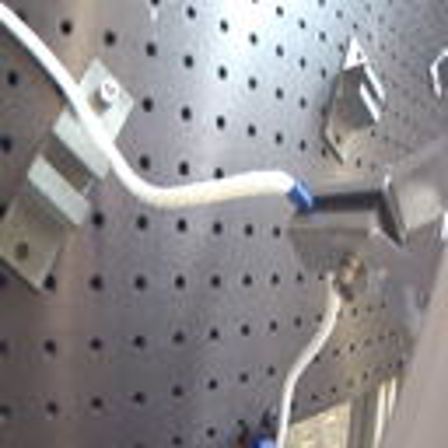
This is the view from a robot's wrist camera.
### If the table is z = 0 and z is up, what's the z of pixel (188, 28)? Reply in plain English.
Its height is 0.000 m.

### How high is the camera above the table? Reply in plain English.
It's 0.184 m up.

